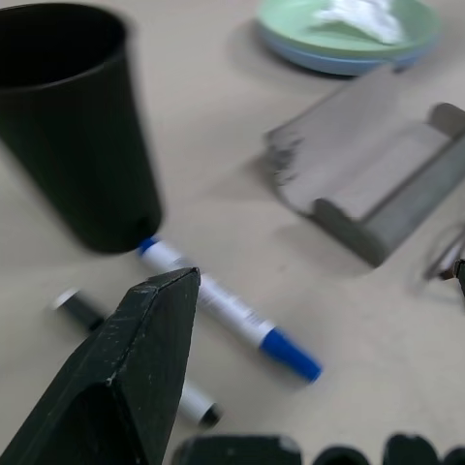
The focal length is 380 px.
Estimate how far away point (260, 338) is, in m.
0.184
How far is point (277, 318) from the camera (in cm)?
20.4
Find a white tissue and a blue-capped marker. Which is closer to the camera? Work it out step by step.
White tissue: at (370, 16), depth ~ 41.9 cm
Blue-capped marker: at (224, 305), depth ~ 19.3 cm
Depths: 19.3 < 41.9
Closer: blue-capped marker
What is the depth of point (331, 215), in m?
0.233
